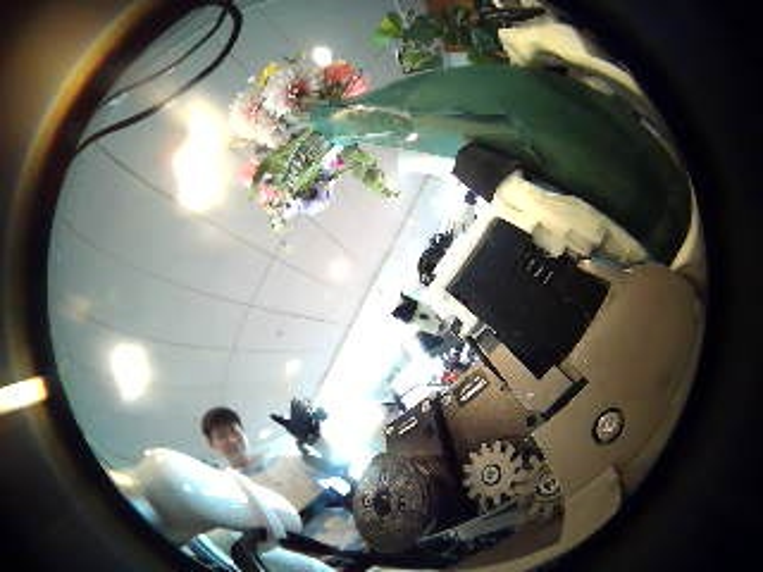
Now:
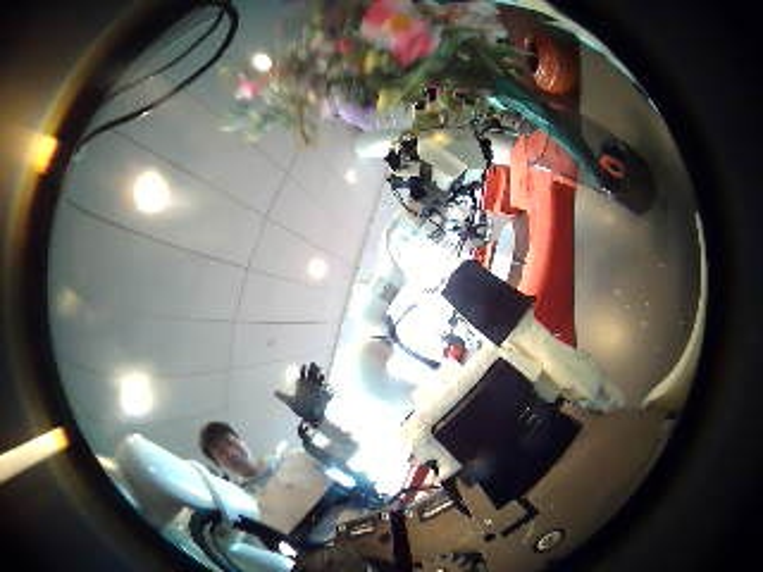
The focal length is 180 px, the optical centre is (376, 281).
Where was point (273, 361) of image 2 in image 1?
[279, 351]
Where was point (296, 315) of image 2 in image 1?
[310, 311]
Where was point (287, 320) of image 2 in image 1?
[300, 314]
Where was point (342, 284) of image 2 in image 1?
[358, 290]
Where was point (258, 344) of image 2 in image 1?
[268, 332]
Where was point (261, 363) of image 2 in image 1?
[266, 351]
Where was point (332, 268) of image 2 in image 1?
[353, 271]
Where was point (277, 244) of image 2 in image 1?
[305, 239]
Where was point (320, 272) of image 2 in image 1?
[341, 274]
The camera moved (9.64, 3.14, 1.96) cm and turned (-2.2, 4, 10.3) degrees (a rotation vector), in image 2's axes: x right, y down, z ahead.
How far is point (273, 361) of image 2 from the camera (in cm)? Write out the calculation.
Same point in image 1: (279, 351)
Lens distortion: too large to triangulate
Estimated depth ≈ 212.9 cm
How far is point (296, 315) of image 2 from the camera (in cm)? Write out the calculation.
Same point in image 1: (310, 311)
Lens distortion: small
Corrected for the turn = (310, 311) rotated by (2.2, -4, -10.3) degrees = (302, 317)
Shift in x = 302 − 296 = 6 px, too small to triangulate
Estimated depth ≈ 249.1 cm
